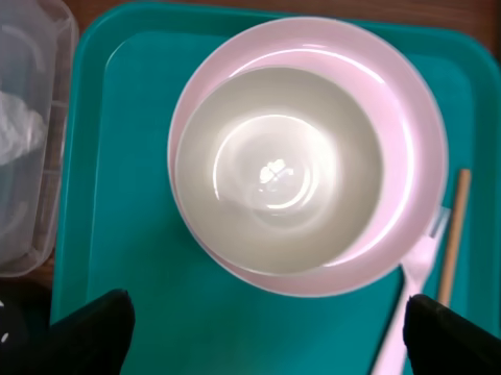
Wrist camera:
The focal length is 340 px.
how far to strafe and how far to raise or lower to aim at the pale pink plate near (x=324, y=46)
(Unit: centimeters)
right: 3.9 centimeters, up: 5.7 centimeters
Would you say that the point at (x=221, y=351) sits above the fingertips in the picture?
no
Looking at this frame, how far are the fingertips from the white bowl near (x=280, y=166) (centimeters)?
15.2 centimeters
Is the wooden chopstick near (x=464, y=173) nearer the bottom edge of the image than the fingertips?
no
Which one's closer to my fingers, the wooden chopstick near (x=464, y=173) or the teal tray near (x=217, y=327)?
the teal tray
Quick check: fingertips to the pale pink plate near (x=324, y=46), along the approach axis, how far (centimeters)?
18.8 centimeters
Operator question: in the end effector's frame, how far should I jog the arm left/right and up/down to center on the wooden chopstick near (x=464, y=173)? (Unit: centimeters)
right: 14.3 centimeters, down: 2.7 centimeters
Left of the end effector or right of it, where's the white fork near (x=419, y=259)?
right
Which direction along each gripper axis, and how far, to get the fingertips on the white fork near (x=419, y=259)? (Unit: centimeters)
right: 10.7 centimeters, down: 8.0 centimeters, forward: 12.3 centimeters
